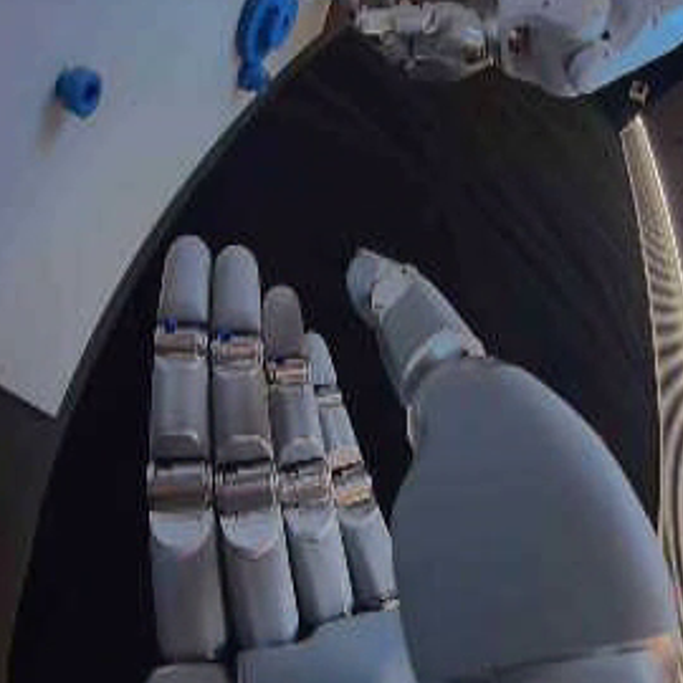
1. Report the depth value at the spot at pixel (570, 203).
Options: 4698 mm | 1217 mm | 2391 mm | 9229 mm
1217 mm
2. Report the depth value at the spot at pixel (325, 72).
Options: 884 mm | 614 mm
884 mm
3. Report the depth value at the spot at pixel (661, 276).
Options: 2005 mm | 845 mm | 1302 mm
1302 mm
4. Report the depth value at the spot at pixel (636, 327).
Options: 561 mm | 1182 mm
1182 mm
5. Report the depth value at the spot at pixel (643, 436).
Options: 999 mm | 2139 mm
999 mm
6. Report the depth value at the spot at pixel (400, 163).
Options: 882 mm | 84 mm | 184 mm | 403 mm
882 mm
